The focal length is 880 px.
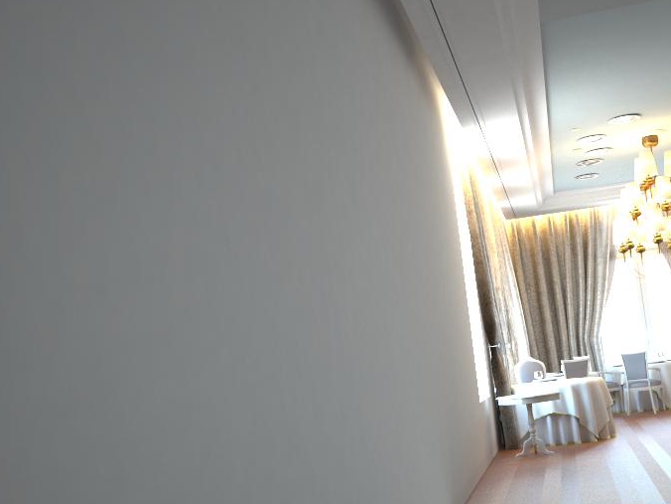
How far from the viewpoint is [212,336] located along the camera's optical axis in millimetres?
2821

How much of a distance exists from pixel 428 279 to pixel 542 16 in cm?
271

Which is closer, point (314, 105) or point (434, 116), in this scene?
point (314, 105)

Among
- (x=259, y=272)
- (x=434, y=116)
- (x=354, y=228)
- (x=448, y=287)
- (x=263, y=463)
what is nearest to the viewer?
(x=263, y=463)

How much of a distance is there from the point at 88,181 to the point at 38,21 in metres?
0.39

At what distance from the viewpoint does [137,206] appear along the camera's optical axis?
2.44 m

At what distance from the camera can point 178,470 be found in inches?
96.0

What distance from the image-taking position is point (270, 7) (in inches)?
158

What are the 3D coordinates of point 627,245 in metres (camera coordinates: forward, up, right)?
(12.76, 0.10, 4.24)

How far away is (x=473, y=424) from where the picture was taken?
9.62 m

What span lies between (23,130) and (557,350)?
17.1m

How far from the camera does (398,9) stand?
8192 millimetres

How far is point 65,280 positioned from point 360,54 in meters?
4.33

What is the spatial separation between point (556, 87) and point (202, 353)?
847 centimetres

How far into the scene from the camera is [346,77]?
5477mm

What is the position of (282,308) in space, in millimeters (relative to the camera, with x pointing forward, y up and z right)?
(3566, -230, -215)

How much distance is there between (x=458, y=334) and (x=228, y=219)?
650cm

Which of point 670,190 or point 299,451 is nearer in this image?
point 299,451

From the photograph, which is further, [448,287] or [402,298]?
[448,287]

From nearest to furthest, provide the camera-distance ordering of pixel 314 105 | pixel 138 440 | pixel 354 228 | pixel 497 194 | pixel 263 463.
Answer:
pixel 138 440
pixel 263 463
pixel 314 105
pixel 354 228
pixel 497 194

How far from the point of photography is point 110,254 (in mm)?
2250

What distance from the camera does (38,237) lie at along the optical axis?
195 cm

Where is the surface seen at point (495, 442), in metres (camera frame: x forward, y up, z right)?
(11.88, -2.60, 2.19)
